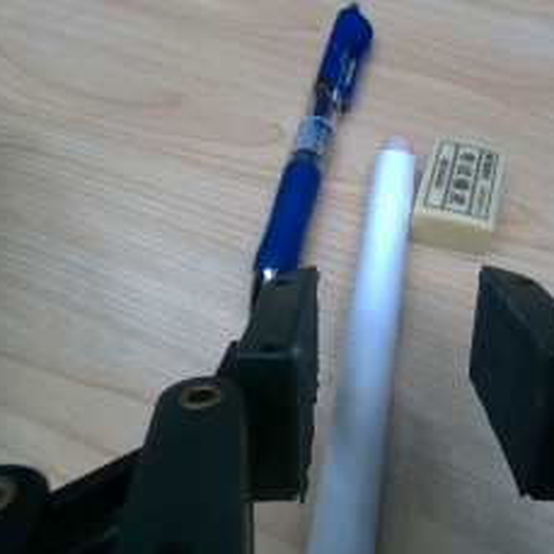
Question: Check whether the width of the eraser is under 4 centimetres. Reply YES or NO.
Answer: YES

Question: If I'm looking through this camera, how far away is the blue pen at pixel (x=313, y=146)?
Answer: 15.9 centimetres

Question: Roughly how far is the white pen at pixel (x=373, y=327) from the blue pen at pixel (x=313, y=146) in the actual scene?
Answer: 6.4 centimetres

